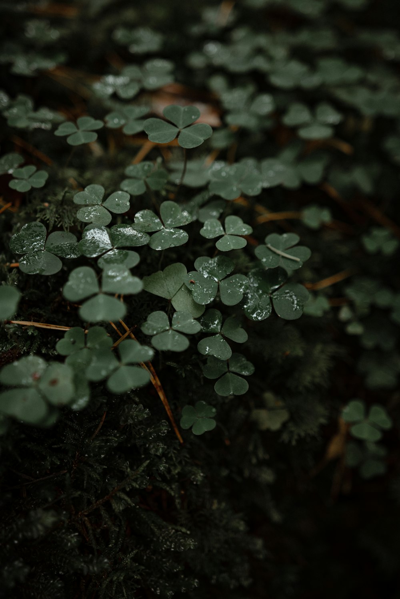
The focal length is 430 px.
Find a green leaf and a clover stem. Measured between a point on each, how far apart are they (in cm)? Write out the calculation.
Green leaf: at (282, 251), depth ~ 20.4 cm
Clover stem: at (183, 171), depth ~ 20.7 cm
Offset across the image ~ 6.1 cm
Depth offset = 20.7 - 20.4 = 0.3 cm
Straight-line distance = sqrt(offset across the image**2 + depth offset**2) = sqrt(6.1**2 + 0.3**2) = 6.1 cm
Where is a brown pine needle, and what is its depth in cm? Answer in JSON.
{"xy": [158, 389], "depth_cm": 18.9}
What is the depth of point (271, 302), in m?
0.192
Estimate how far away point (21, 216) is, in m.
0.207
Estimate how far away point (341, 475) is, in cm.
26.7
